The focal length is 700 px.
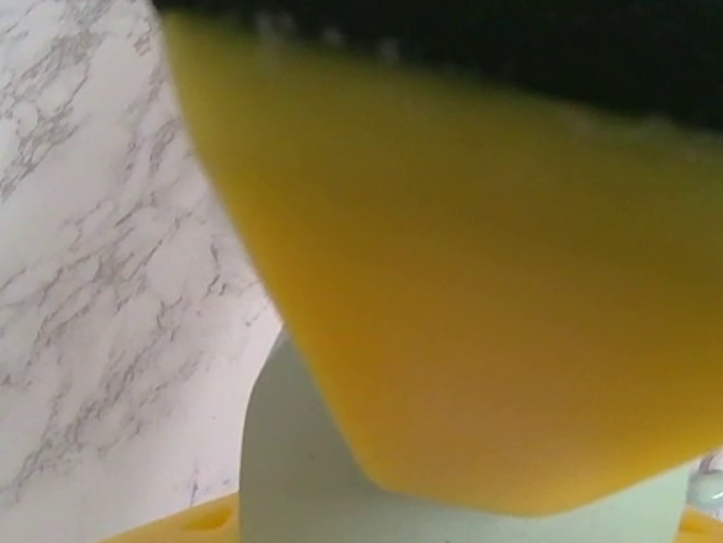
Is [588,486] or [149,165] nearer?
[588,486]

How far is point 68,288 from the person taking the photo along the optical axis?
0.40 m

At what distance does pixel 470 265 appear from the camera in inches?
1.40

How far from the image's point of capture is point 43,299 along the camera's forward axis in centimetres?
40.1

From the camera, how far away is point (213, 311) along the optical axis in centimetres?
37.7

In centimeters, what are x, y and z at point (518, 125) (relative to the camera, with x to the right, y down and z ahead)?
(0.7, -0.7, 3.2)

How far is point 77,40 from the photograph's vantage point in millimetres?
462

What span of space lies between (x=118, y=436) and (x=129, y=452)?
0.035 ft

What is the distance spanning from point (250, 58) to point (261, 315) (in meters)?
0.34

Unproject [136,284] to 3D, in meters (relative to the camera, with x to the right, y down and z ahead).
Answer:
(-0.121, 0.008, 0.392)

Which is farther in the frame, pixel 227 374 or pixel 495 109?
pixel 227 374

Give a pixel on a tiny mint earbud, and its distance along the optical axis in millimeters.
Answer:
(718,490), 280 millimeters

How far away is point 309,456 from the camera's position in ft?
0.21

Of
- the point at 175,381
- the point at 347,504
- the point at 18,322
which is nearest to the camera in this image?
the point at 347,504

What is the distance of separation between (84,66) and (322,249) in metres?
0.47

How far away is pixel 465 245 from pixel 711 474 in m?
0.31

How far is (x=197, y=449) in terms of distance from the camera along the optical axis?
1.154 feet

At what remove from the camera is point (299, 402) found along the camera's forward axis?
63 millimetres
